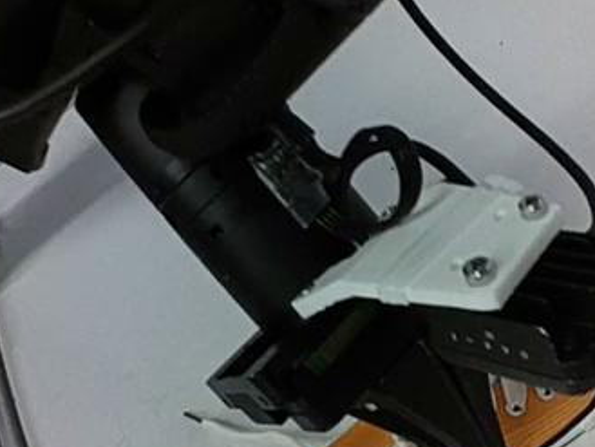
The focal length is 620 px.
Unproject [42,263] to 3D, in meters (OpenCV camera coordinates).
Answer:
(-0.222, 0.031, 0.513)

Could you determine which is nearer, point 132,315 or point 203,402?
point 203,402

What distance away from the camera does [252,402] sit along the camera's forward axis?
0.19 meters

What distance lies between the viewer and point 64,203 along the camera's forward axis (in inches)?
21.64

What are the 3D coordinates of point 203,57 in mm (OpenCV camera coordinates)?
(-25, -43, 158)

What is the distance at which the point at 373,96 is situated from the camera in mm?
482

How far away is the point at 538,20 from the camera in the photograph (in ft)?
1.55

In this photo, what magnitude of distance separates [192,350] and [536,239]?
30.6cm

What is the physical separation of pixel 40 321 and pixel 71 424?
0.342 feet

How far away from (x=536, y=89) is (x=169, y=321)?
1.027 ft

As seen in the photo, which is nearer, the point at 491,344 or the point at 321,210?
the point at 491,344

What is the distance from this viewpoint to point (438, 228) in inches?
6.29

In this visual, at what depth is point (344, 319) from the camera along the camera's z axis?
181mm

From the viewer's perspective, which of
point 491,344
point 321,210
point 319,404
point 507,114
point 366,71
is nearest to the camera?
point 491,344

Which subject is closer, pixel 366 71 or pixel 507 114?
pixel 507 114

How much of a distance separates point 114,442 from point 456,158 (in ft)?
0.98

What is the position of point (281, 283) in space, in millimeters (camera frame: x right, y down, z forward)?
(-5, 18, 191)

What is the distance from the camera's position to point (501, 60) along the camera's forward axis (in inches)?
18.11

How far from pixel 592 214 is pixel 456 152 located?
107 millimetres

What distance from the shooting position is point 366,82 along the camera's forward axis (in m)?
0.49

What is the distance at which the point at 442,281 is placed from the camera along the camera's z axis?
14.0 cm

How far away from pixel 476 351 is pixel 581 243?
0.118 feet

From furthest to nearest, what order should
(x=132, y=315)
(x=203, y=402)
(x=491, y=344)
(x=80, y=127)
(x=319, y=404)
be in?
(x=80, y=127)
(x=132, y=315)
(x=203, y=402)
(x=319, y=404)
(x=491, y=344)
